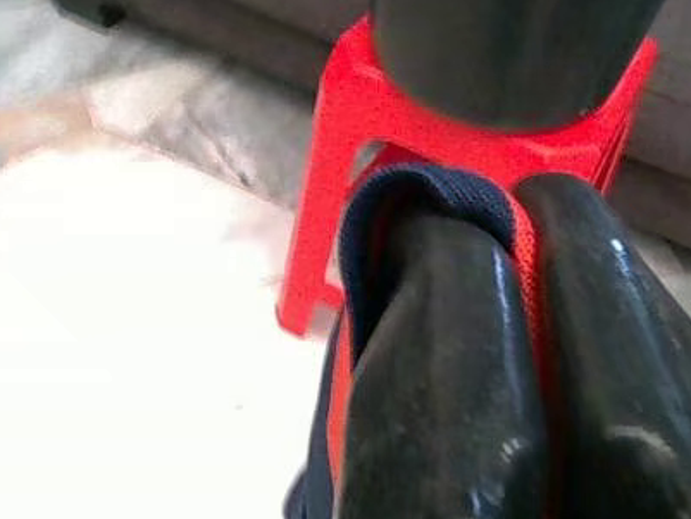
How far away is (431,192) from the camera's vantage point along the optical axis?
7.6 cm

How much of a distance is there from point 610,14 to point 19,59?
3.616 feet

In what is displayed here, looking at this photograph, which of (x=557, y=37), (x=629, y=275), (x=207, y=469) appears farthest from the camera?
(x=207, y=469)

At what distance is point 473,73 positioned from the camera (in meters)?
0.53

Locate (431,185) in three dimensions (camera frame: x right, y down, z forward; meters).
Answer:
(0.010, -0.008, 0.076)

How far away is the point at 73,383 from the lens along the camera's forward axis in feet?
2.90

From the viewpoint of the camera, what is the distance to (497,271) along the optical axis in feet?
0.22

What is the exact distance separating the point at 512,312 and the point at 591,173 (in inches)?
22.03

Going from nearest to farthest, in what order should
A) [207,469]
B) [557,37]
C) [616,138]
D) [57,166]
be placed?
[557,37]
[616,138]
[207,469]
[57,166]

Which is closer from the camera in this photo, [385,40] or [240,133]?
[385,40]

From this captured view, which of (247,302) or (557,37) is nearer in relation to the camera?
(557,37)

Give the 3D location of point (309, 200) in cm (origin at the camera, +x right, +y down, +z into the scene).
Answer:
(-3.8, -6.4, 75.1)

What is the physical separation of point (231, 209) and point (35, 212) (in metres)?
0.28

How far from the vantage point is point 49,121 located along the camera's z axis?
1158 mm

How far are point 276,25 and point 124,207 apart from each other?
352mm

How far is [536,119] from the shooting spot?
56.1 cm

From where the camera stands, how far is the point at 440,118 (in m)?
0.60

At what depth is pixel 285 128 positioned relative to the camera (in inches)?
46.64

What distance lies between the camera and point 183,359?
0.91 metres

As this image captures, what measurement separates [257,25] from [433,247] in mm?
1049

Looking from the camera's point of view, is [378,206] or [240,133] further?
[240,133]

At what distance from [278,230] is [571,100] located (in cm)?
57.8

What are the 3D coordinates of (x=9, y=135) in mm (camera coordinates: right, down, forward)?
(-530, -198, 1132)
